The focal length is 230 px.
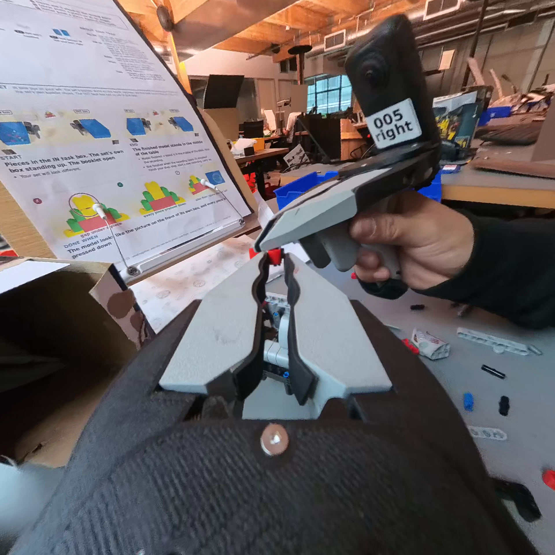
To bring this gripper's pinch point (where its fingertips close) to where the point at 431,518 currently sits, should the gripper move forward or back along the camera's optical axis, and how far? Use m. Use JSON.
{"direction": "back", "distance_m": 0.112}

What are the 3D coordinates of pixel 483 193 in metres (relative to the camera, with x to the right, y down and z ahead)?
(0.412, -0.168, 0.467)

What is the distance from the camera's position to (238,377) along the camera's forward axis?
68 mm

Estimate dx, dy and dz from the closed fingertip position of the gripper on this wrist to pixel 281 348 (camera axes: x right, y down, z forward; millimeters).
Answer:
(4, 72, 36)

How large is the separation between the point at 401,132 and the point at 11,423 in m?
0.428

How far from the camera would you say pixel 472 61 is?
2.163m

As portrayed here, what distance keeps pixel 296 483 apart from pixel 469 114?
0.952m

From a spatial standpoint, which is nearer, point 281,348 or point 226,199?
point 281,348

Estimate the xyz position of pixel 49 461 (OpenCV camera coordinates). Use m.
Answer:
(-0.180, 0.145, 0.184)

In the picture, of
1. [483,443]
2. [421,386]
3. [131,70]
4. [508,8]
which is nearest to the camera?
[421,386]

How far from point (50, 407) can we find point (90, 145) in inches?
11.87

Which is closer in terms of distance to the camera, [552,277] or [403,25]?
[403,25]

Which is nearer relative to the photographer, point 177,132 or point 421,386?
point 421,386

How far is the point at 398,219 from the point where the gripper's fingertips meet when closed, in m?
0.091

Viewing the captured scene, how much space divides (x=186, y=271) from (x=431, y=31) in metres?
7.547

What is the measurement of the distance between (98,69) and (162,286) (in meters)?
0.319

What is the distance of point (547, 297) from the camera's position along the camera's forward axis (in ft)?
0.652

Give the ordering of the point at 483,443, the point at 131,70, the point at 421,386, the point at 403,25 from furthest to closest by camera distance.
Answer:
the point at 131,70
the point at 483,443
the point at 403,25
the point at 421,386

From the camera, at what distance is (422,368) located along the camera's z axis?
0.068 m

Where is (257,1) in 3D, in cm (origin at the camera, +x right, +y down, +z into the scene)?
(-33.6, -461.0, 389.1)

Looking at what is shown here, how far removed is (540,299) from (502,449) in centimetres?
12.8

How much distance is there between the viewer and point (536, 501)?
0.465 ft

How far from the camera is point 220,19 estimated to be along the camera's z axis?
174.45 inches

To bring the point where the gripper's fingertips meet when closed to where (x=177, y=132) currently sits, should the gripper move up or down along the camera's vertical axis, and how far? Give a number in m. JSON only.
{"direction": "up", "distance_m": 0.221}

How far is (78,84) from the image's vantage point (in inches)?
11.99

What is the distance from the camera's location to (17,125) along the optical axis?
254mm

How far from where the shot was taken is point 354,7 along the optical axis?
4.865m
